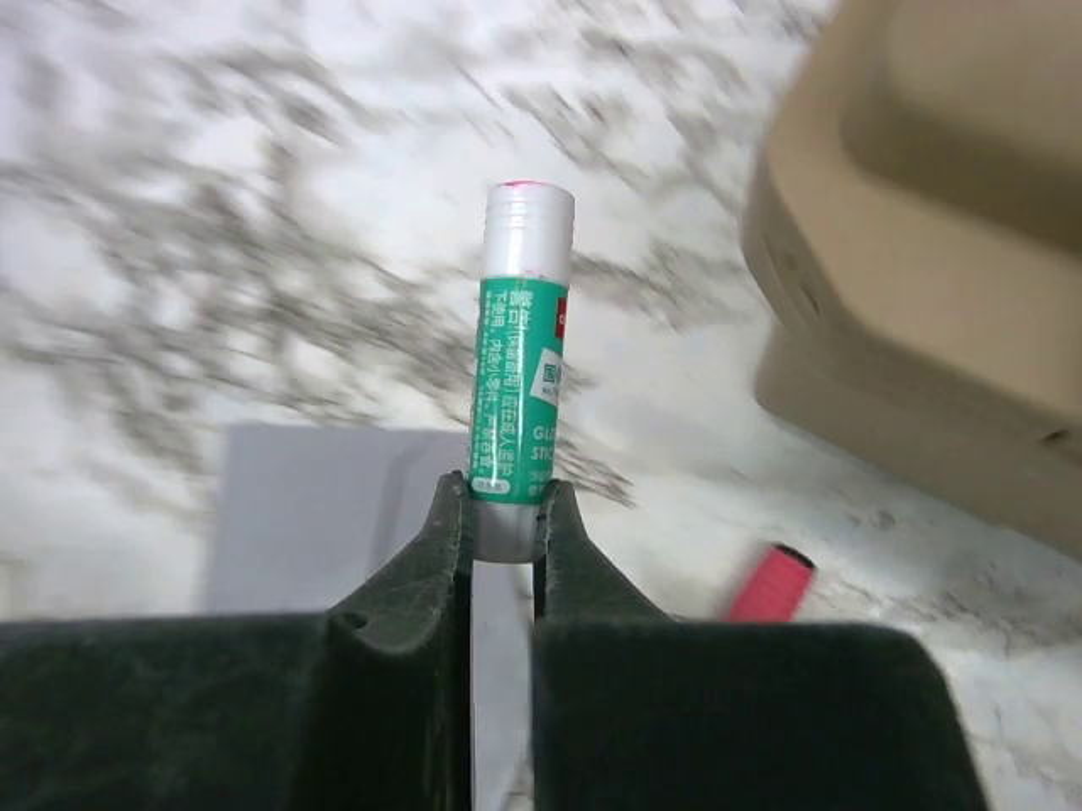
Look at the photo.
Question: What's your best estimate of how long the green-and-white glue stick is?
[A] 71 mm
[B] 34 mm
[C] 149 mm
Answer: A

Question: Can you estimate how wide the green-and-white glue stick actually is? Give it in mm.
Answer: 18 mm

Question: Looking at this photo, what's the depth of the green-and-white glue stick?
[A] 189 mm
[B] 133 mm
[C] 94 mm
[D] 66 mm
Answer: B

